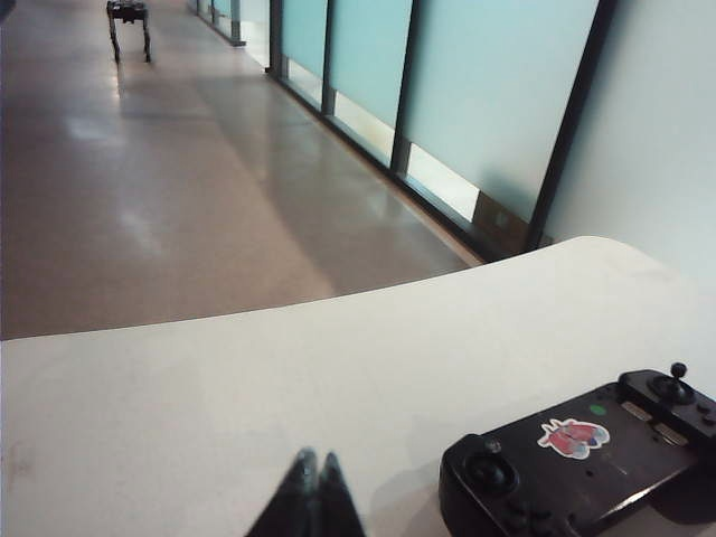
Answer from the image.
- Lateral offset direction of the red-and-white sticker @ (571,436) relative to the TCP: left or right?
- Confirmed: right.
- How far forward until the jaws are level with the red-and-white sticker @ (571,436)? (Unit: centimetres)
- That'd be 17.5 cm.
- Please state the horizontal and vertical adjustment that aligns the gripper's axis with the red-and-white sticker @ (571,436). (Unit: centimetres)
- It's 14.0 cm to the right and 17.7 cm down in the gripper's frame.
